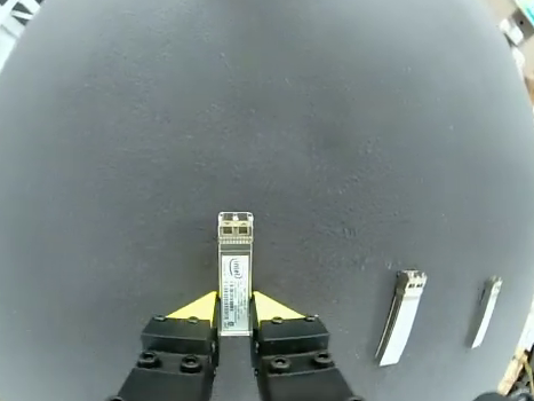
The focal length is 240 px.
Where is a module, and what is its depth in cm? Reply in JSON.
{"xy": [234, 282], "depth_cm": 9.7}
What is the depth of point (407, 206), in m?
0.11
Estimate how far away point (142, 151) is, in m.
0.12
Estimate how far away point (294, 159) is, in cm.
11.2
